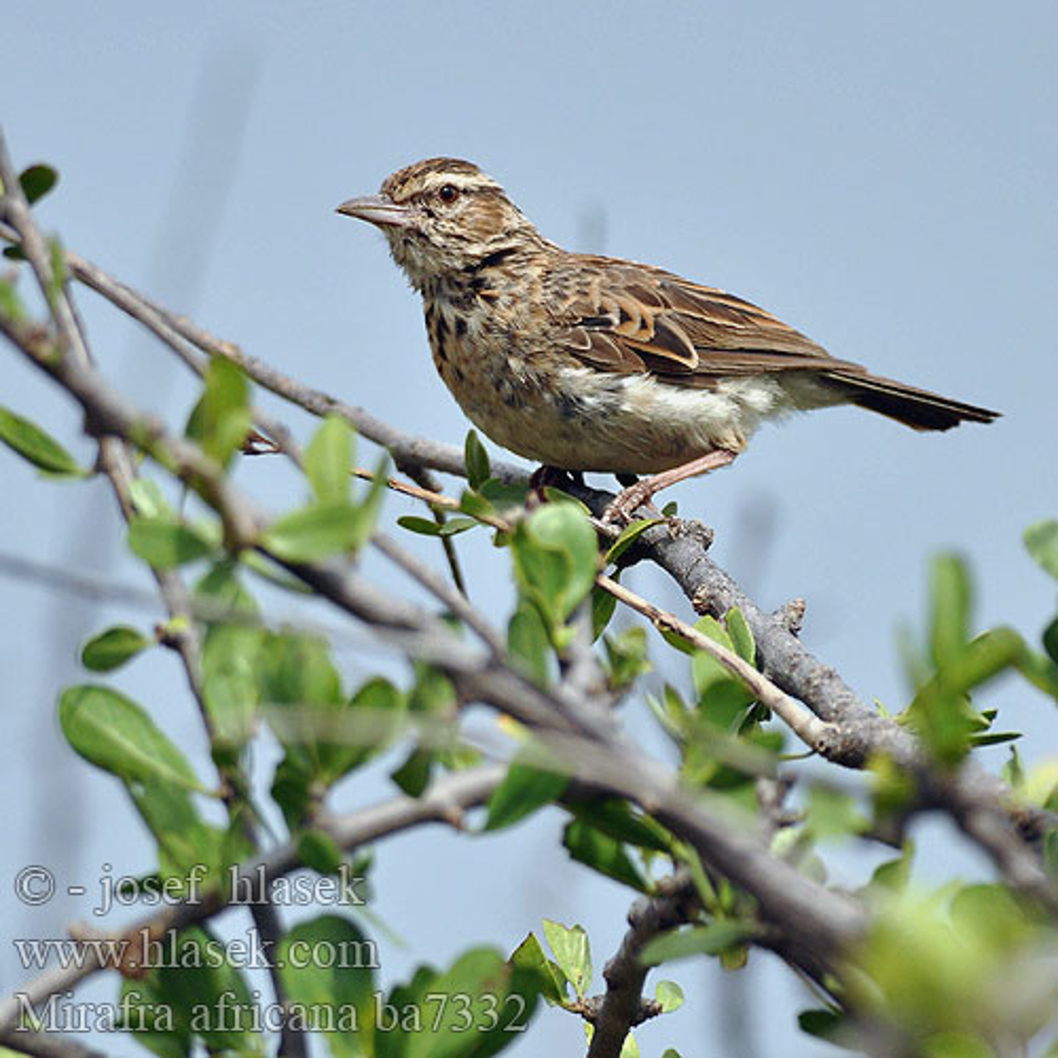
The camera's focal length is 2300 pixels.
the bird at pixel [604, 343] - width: 5.6 centimetres
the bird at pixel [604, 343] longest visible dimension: 16.8 centimetres
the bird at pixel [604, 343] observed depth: 55.1 centimetres
